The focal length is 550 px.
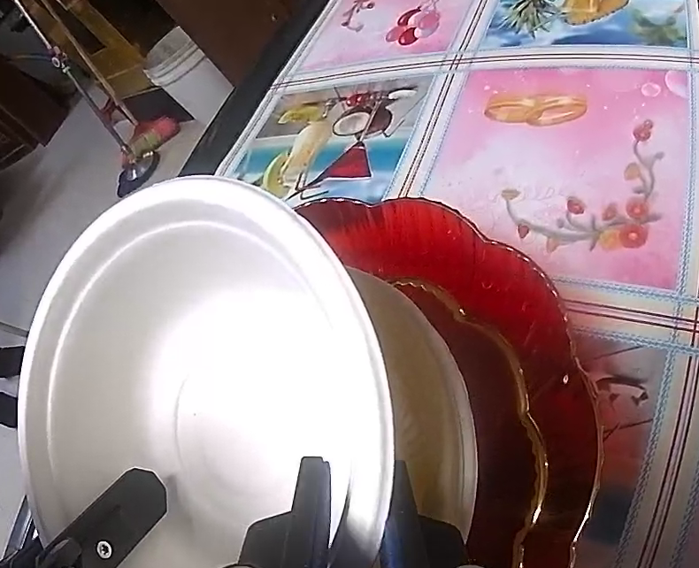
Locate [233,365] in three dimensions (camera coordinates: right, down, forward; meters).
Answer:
(-0.038, 0.026, 0.173)

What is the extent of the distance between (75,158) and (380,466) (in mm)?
3141

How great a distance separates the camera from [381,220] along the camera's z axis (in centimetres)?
20.3

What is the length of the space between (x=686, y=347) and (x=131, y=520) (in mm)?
194

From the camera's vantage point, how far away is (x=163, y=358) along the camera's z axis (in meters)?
0.177

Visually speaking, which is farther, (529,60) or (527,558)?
(529,60)

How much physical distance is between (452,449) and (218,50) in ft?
5.918

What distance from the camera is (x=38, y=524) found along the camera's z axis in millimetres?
144

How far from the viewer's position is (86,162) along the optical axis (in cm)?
260.1

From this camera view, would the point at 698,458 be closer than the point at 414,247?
Yes

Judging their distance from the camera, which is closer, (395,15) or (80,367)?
(80,367)

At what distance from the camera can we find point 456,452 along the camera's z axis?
5.09 inches

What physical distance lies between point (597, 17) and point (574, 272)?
17.9 cm

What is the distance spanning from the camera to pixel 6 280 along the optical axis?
8.104ft

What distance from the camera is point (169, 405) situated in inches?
7.00

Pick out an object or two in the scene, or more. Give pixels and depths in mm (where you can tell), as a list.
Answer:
- beige plate [431, 406]: 135 mm
- red glass plate [510, 326]
- white foam plate [201, 406]: 176 mm

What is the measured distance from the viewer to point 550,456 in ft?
0.451

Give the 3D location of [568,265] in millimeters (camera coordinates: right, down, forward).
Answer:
(87, -8, 206)
